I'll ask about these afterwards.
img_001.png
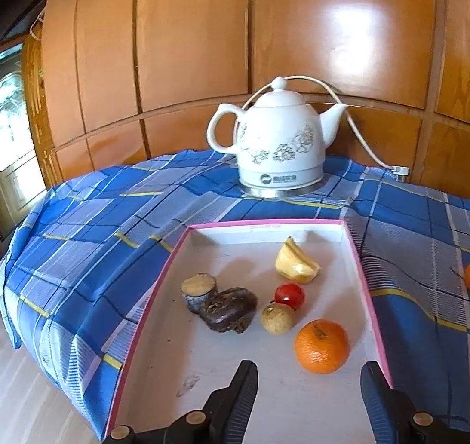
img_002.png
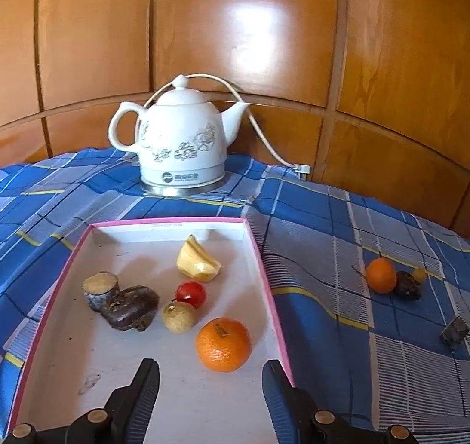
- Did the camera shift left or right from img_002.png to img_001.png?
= left
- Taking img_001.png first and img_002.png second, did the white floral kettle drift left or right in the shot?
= left
